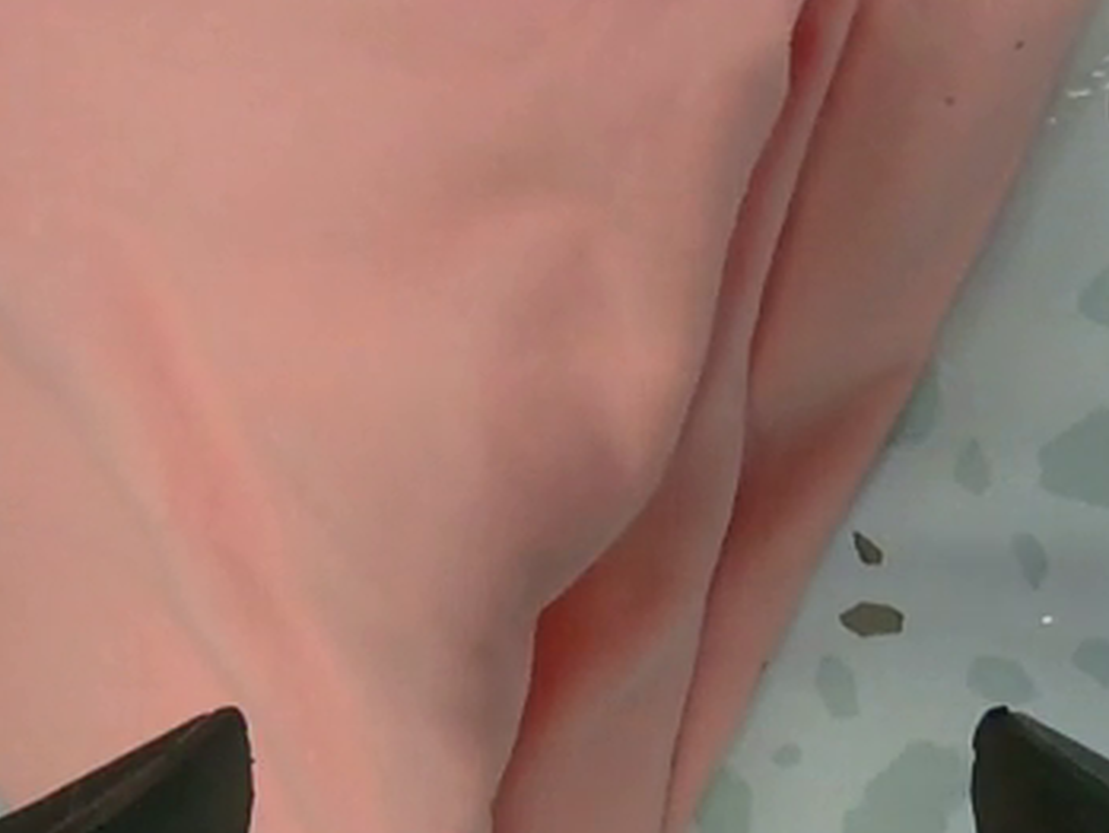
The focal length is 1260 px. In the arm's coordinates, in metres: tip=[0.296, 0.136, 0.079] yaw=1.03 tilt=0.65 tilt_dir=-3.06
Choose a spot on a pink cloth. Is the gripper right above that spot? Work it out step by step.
Pink cloth: pixel (344, 275)
Where the gripper would land: (765, 584)
Gap right in the image ≈ -0.052 m
Gap up in the image ≈ 0.049 m
Image right, in the arm's axes = (cos(yaw), sin(yaw)) = (cos(1.03), sin(1.03)) = (0.515, 0.857)
Image up, in the arm's axes = (-sin(yaw), cos(yaw)) = (-0.857, 0.515)
Move = gap right × image right + gap up × image up = -0.052 × (0.515, 0.857) + 0.049 × (-0.857, 0.515) = (-0.069, -0.019) m
Goal = tip + move = (0.296, 0.136) + (-0.069, -0.019) = (0.227, 0.117) m
Length of the move = √((-0.069)² + (-0.019)²) = 0.072 m
Lined up (within 0.02 m)? 0.072 ≥ 0.02, so no
